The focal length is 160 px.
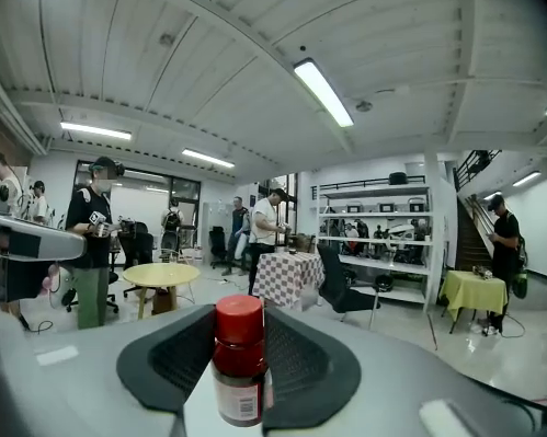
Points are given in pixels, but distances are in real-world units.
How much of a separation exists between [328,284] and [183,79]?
9.974 feet

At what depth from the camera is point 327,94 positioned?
1.605m

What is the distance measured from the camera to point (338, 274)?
1.481m

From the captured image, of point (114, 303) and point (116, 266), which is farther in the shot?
point (116, 266)

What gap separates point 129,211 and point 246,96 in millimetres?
4154

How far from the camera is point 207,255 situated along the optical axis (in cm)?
450.1

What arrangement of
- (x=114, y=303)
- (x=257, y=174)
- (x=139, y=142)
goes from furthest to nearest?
(x=257, y=174)
(x=139, y=142)
(x=114, y=303)

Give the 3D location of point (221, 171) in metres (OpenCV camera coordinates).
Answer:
(-1.662, -1.587, 5.215)

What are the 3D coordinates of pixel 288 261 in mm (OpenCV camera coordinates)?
(188, 498, 1924)

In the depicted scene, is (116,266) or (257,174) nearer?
(116,266)

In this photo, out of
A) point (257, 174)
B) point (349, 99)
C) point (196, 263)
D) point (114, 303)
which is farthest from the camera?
point (257, 174)

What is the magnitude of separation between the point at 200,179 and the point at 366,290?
5292 mm

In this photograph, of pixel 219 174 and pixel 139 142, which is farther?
pixel 219 174

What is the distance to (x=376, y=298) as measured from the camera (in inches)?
55.82

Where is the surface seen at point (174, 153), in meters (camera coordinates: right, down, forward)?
(-2.518, -1.762, 3.733)

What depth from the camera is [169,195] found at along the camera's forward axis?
173.46 inches

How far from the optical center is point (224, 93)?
1.968 meters

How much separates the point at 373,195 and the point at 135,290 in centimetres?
448.4

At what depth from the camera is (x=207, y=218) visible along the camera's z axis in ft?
15.191

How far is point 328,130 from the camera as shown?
9.626 feet

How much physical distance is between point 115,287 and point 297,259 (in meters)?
2.969

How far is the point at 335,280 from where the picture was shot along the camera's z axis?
5.076 feet

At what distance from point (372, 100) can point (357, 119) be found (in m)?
0.508
